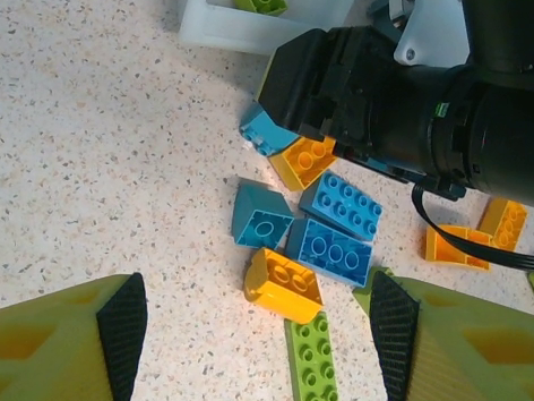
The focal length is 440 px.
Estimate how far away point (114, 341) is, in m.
0.07
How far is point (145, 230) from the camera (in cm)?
28.3
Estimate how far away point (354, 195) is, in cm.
34.9
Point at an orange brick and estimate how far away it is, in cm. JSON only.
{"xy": [283, 286], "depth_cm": 29.4}
